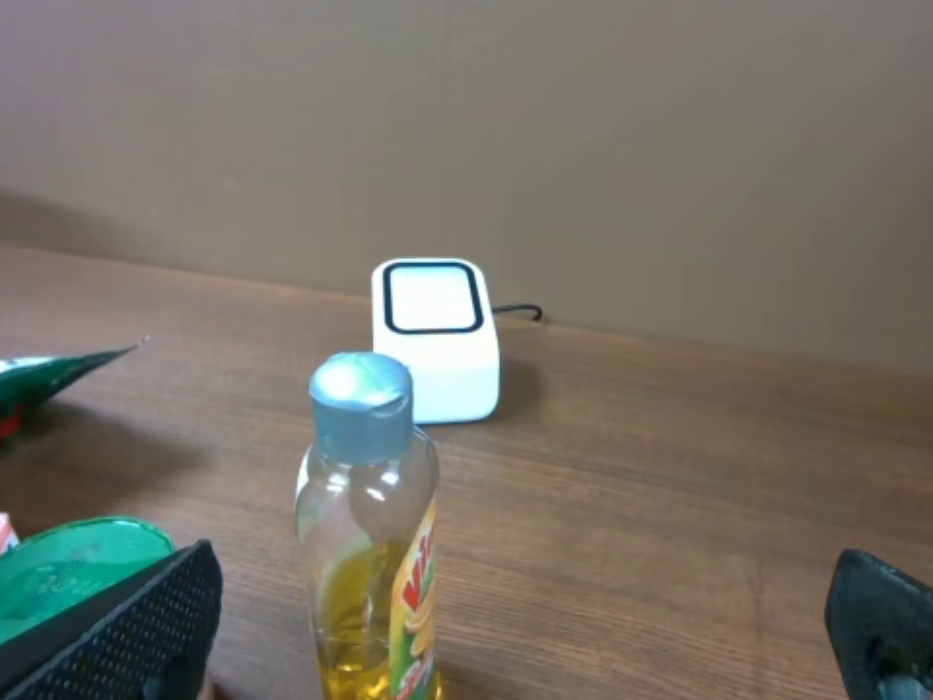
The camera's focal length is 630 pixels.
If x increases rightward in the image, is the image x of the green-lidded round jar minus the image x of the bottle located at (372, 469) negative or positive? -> Negative.
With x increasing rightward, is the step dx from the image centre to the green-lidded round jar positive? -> No.
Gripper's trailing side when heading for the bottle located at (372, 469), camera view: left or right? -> Right.
